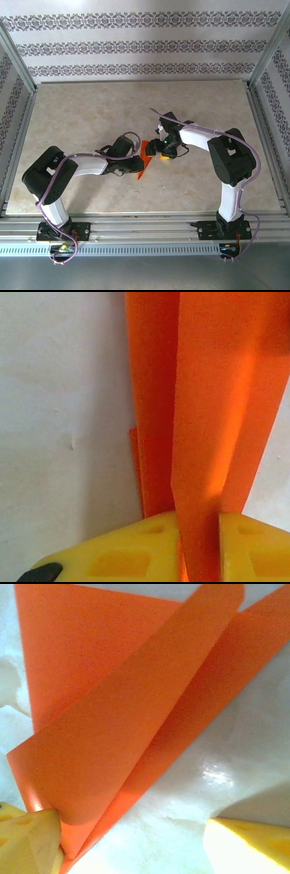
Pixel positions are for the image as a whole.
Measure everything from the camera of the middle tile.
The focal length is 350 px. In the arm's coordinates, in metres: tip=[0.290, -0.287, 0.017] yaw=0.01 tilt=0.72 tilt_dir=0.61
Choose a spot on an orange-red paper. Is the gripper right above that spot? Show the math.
Orange-red paper: pixel (221, 344)
Where the gripper would land: (200, 528)
Gap right in the image ≈ 0.000 m
Gap up in the image ≈ 0.048 m
Image right, in the arm's axes = (cos(yaw), sin(yaw)) = (cos(0.01), sin(0.01)) = (1.000, 0.010)
Image up, in the arm's axes = (-sin(yaw), cos(yaw)) = (-0.010, 1.000)
Move = gap right * image right + gap up * image up = 0.000 * (1.000, 0.010) + 0.048 * (-0.010, 1.000) = (0.000, 0.048) m
New position = tip + move = (0.290, -0.287) + (0.000, 0.048) = (0.290, -0.239) m
Distance to move = sqrt(0.000^2 + 0.048^2) = 0.048 m
Lined up (within 0.02 m)? 0.048 >= 0.02, so no
